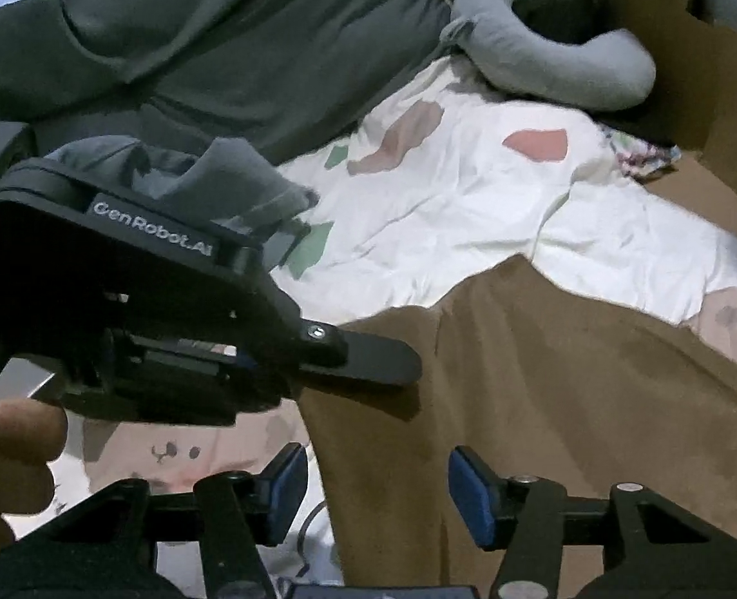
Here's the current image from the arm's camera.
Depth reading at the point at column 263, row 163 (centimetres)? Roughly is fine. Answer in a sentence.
It's roughly 45 cm from the lens.
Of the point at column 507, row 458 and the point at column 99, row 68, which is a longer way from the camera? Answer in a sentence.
I think the point at column 99, row 68.
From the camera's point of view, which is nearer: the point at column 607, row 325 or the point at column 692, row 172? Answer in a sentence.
It's the point at column 607, row 325.
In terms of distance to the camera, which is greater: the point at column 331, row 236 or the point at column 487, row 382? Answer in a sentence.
The point at column 331, row 236 is the farther one.
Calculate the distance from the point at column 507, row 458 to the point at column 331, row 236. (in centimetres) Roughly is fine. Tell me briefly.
Somewhere around 32 cm.
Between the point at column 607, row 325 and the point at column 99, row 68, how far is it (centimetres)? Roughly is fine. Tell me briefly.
Best guess: 70 cm.
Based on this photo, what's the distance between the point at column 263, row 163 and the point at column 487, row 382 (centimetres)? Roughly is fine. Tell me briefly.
~30 cm
